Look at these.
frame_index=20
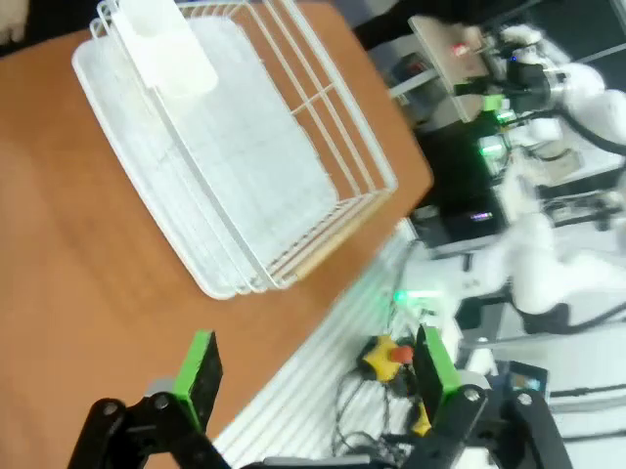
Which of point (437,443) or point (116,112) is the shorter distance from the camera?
Point (437,443)

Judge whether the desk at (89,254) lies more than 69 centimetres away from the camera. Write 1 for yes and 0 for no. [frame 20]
0

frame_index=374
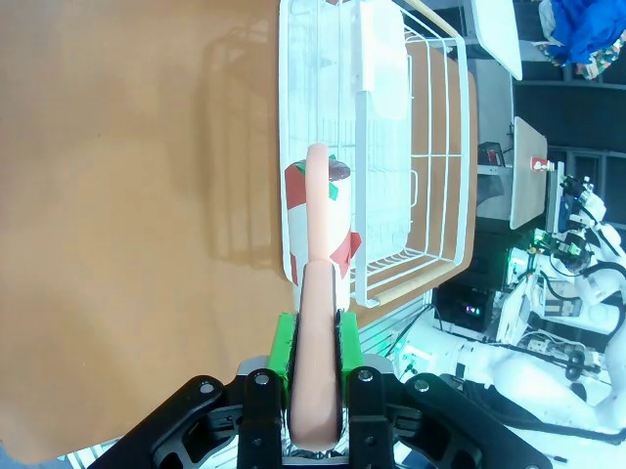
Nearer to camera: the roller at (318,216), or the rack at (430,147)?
The roller

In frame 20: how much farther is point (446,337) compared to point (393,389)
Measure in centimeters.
19.8 centimetres

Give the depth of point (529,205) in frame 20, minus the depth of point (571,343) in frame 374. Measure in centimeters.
-159.6 centimetres

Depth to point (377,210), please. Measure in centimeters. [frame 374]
62.7 centimetres

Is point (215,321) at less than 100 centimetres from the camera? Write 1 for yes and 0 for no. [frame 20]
1

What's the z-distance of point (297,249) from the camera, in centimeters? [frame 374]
19.8 centimetres

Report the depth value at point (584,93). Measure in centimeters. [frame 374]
325.6 centimetres

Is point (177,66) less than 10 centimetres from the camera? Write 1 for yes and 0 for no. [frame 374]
0

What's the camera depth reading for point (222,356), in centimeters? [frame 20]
44.0 centimetres

